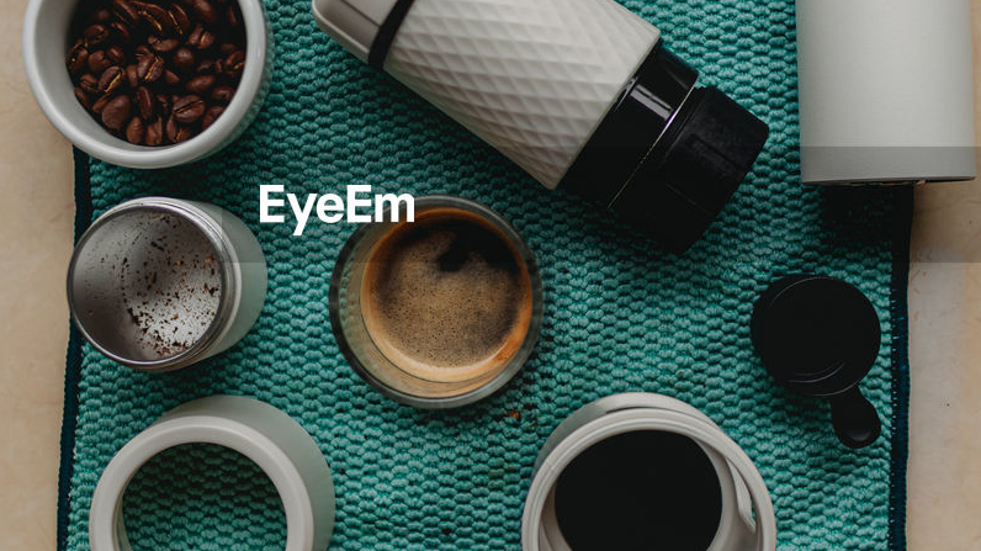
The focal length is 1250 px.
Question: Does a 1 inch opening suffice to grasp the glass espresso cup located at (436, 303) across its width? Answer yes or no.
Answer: No.

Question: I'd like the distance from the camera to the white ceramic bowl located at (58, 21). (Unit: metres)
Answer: About 0.394 metres.

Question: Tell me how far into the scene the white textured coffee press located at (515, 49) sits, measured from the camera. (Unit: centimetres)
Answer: I'd estimate 37.0 centimetres.

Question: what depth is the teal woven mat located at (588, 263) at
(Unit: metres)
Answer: I'd say 0.418 metres.

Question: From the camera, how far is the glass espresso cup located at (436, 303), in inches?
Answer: The glass espresso cup located at (436, 303) sits about 16.0 inches away.

